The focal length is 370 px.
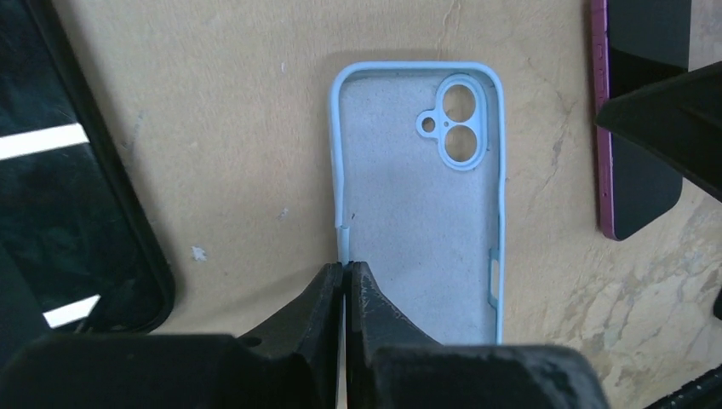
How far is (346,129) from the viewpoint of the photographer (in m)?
0.156

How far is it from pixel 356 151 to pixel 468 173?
2.33 inches

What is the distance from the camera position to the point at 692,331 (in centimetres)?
29.6

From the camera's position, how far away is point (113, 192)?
0.122 m

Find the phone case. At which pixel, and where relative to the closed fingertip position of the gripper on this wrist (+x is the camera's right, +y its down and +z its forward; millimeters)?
[417,221], offset (32, -18, 27)

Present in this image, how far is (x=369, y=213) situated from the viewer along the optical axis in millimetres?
166

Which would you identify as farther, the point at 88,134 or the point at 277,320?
the point at 88,134

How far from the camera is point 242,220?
0.150m

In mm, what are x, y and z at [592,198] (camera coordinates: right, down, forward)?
(136, -5, 219)

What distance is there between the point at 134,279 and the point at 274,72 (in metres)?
0.092

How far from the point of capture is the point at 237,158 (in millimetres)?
143

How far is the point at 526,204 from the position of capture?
0.201 meters

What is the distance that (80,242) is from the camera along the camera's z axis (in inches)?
4.78

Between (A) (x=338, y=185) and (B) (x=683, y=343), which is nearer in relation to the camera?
(A) (x=338, y=185)

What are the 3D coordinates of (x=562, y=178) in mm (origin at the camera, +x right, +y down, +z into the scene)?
(111, -17, 206)

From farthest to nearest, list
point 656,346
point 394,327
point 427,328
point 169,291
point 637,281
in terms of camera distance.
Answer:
point 656,346 → point 637,281 → point 427,328 → point 169,291 → point 394,327

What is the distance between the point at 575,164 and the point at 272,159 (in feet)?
0.551

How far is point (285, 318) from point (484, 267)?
133mm
